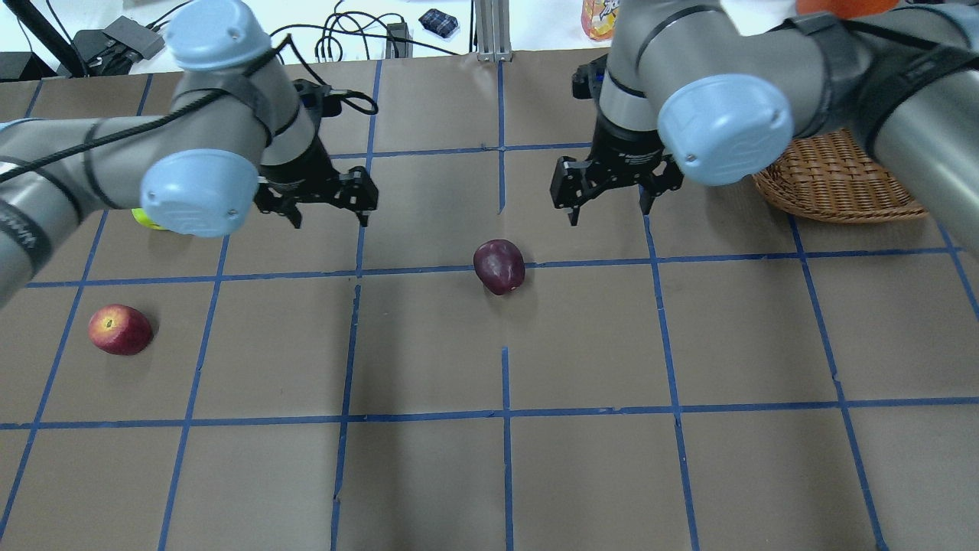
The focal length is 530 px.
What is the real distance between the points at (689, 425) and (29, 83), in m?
1.45
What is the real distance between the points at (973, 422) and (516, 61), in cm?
93.7
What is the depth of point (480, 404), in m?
0.80
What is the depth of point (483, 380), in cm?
80.6
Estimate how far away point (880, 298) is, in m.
0.83
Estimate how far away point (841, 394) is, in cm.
77.2
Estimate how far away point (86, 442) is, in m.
0.80
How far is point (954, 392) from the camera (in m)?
0.77
